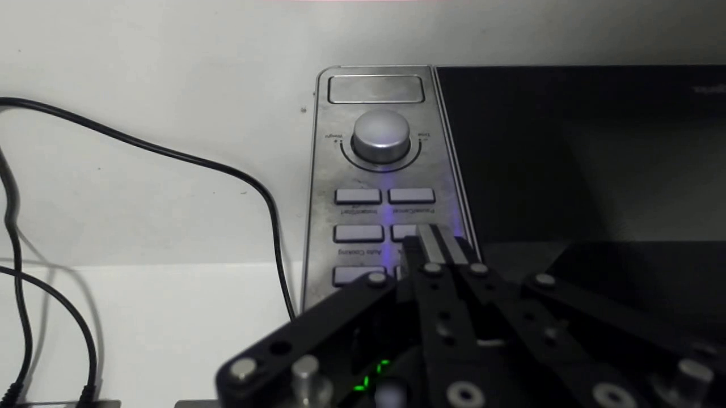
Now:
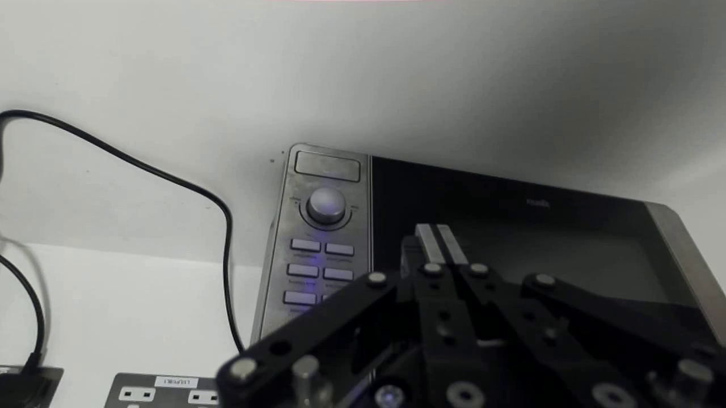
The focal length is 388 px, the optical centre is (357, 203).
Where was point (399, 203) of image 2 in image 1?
[490, 120]
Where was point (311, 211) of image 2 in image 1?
[359, 147]
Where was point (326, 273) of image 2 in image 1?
[396, 232]
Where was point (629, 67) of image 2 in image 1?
out of view
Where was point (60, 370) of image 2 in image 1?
[117, 403]
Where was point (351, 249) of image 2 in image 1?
[430, 193]
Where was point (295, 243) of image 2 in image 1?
[341, 196]
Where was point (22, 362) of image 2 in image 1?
[77, 397]
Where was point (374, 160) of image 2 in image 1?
[440, 71]
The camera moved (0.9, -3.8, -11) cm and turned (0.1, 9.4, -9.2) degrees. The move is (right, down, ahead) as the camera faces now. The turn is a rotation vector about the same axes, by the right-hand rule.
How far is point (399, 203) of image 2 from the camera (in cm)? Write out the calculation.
In image 1: (490, 120)
Lens distortion: small
Corrected for the turn = (490, 120) rotated by (-0.1, -9.4, 9.2) degrees = (433, 141)
Shift in y = 141 - 203 = -62 px
Pixels from centre = 141 - 203 = -62 px
Depth = (focal length × move down - pixels from centre × move ahead) / shift = (388 × (-3.8) - (-62) × (-11)) / (-62) = (-1474.4 - 682) / (-62) = -2156.4 / (-62) = 34.8 cm
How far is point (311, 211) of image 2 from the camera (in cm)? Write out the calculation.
In image 1: (359, 147)
Lens distortion: small
Corrected for the turn = (359, 147) rotated by (-0.1, -9.4, 9.2) degrees = (304, 143)
Shift in y = 143 - 211 = -68 px
Pixels from centre = 143 - 203 = -60 px
Depth = (focal length × move down - pixels from centre × move ahead) / shift = (388 × (-3.8) - (-60) × (-11)) / (-68) = (-1474.4 - 660) / (-68) = -2134.4 / (-68) = 31.4 cm
